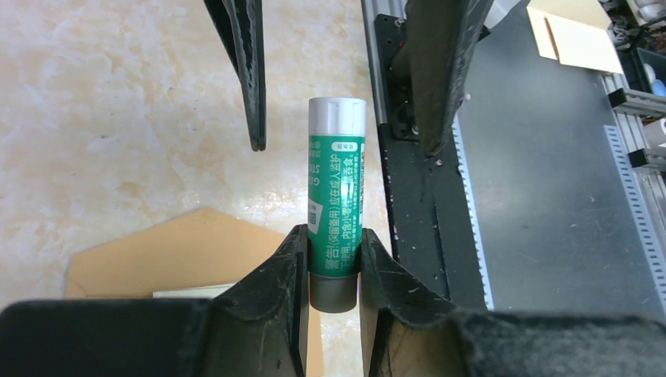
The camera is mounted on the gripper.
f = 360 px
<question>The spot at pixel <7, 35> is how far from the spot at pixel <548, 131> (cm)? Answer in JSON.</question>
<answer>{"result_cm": 71.5}</answer>
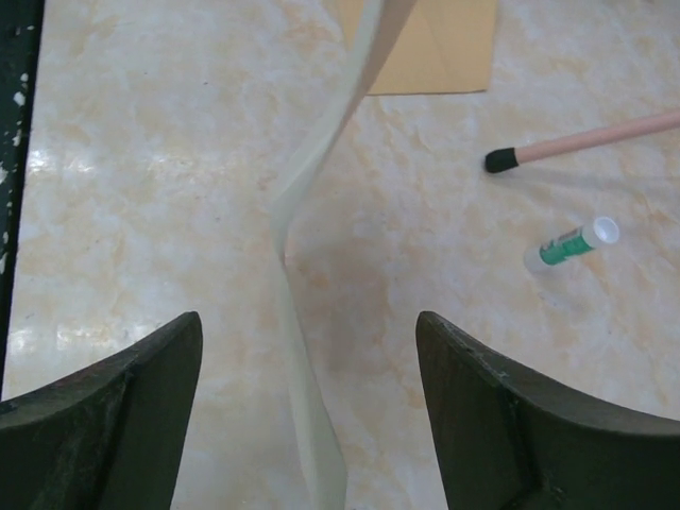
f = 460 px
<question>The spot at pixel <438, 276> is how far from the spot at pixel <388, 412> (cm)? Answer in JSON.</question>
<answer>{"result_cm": 11.3}</answer>
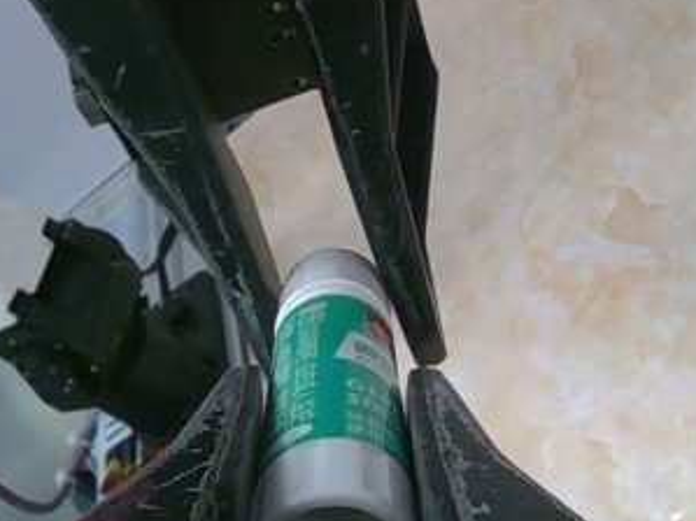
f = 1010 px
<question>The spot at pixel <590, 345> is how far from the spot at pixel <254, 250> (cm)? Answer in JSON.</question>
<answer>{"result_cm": 32.1}</answer>
